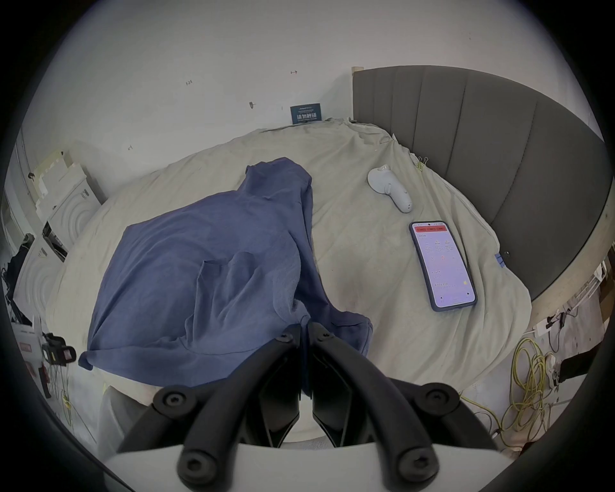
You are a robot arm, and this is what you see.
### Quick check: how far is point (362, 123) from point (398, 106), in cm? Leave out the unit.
28.1

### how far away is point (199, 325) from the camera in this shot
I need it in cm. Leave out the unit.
20.9

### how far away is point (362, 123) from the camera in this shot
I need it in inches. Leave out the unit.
26.3

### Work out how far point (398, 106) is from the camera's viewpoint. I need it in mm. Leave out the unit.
412

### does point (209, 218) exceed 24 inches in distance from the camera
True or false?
false

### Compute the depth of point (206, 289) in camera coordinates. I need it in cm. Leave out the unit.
24.6

